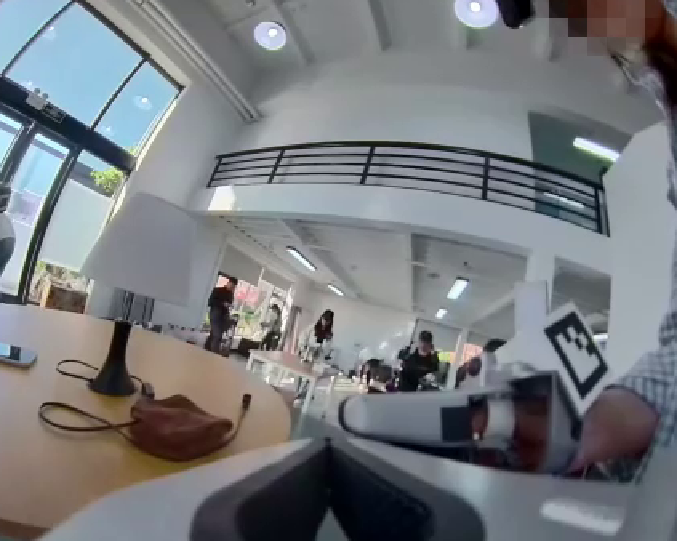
### Are the camera and the lamp at 152,253 separated by more than 0.64 m? True or false?
False

### Estimate depth: the cloth at 178,426. Measure in m. Tell me briefly.
Estimated at 0.23 m.

### Camera-to-point at 207,272 range (m)? Tell me briefly.
Looks like 4.56 m.

### How far is the point at 309,248 from me, looking through this camera (m)? Answer in a sentence.
It's about 4.84 m away.

### Tell me how far into the scene the point at 349,165 sits, measured from the camera. Measure in m. Tell me briefly.
Looks like 3.25 m.

### what is distance of the point at 330,429 to the camera
Measure in m. Answer in a sentence.
I'd estimate 2.10 m.

